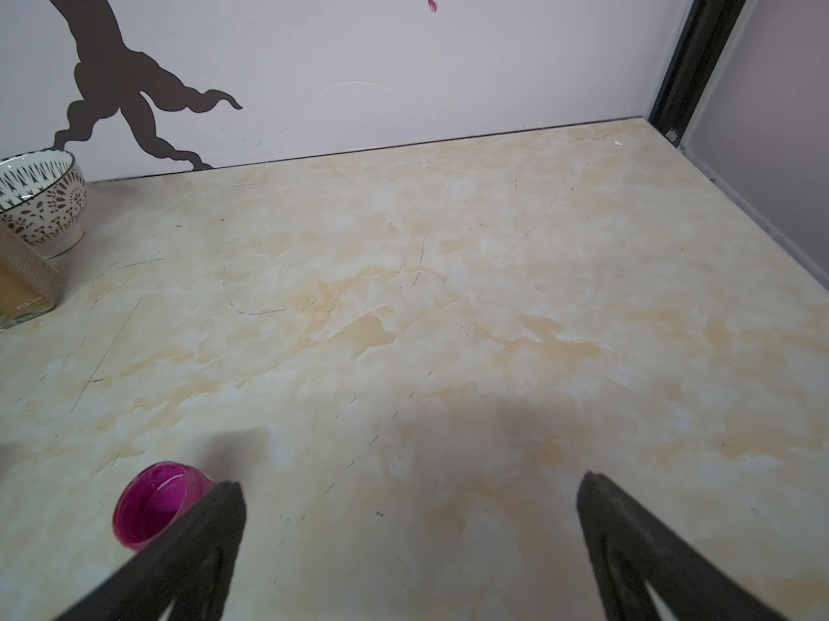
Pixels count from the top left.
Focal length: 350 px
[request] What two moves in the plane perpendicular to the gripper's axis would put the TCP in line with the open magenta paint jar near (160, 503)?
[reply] 4 in to the left / 2 in down.
